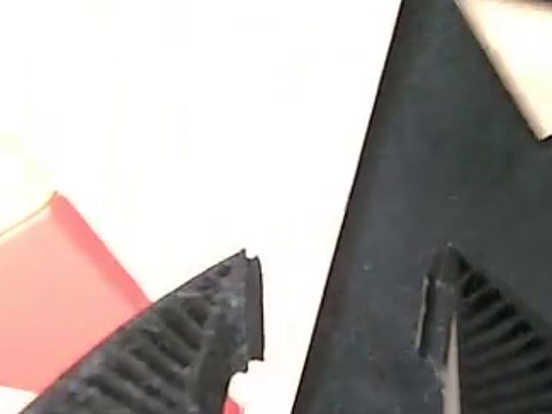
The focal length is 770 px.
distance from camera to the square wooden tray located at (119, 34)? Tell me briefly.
0.153 m, roughly.

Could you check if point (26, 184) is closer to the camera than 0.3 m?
yes

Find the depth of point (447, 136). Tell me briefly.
Point (447, 136) sits about 0.159 m away.

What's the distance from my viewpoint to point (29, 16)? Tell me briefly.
I'd say 0.152 m.

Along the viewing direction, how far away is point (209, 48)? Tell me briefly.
The camera is 0.153 m from point (209, 48).

